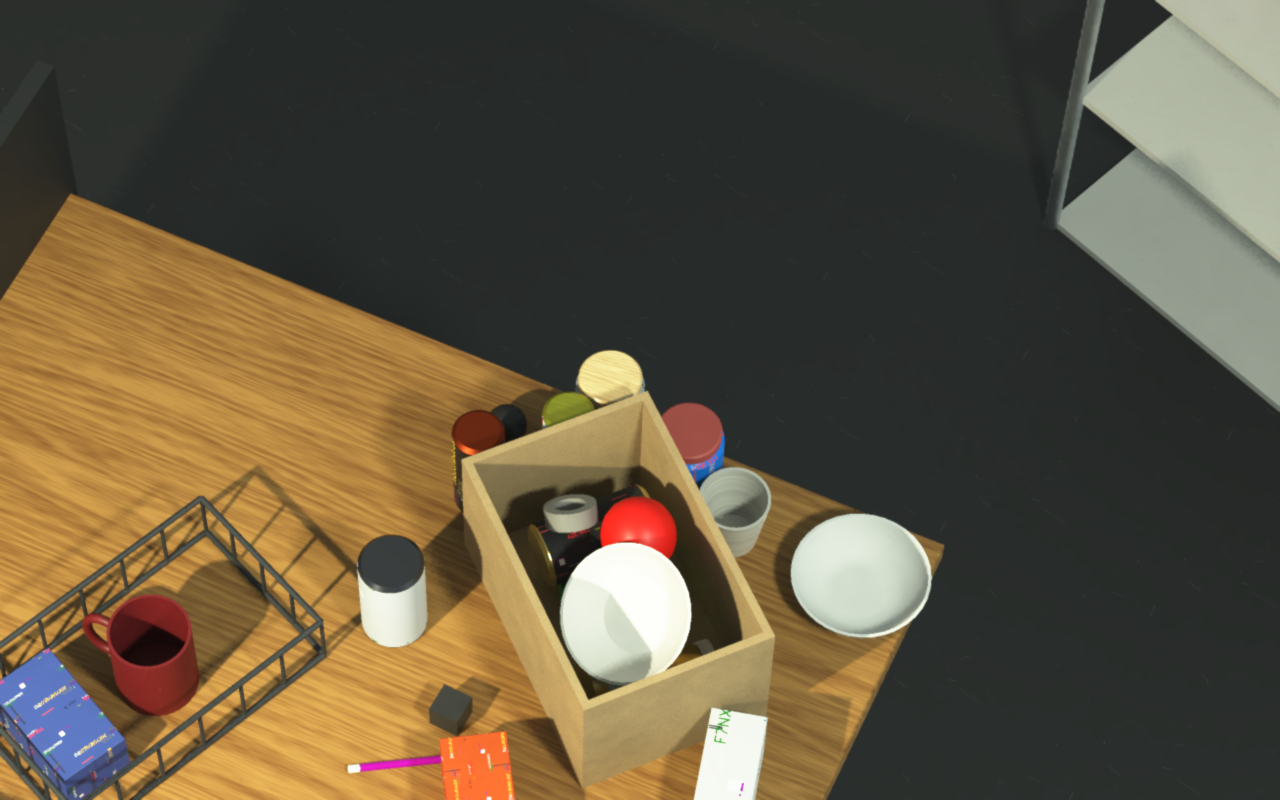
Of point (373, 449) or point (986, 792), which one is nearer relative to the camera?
point (373, 449)

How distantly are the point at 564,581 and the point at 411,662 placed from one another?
0.176 metres

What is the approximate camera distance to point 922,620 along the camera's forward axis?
4.621 metres

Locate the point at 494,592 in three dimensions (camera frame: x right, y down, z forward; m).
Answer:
(-0.146, 0.193, 3.835)

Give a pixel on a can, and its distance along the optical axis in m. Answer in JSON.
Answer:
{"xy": [392, 590], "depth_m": 3.732}

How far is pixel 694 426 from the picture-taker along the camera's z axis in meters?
3.852

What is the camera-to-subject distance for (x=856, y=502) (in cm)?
470.4

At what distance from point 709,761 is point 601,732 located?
0.111 m

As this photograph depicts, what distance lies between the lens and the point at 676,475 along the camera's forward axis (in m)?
3.770

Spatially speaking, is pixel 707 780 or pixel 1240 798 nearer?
pixel 707 780

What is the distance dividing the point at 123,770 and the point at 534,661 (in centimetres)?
41.4

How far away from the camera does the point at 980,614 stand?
15.179 feet

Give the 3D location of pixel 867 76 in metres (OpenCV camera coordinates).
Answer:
(0.300, -0.427, 5.043)

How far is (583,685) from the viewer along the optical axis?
3736 millimetres

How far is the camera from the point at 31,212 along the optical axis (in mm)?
4027

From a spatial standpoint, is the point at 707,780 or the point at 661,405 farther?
the point at 661,405

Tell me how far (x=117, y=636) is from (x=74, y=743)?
0.121 m

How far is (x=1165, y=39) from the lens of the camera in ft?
15.517

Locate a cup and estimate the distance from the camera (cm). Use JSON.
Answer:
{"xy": [737, 506], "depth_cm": 390.7}
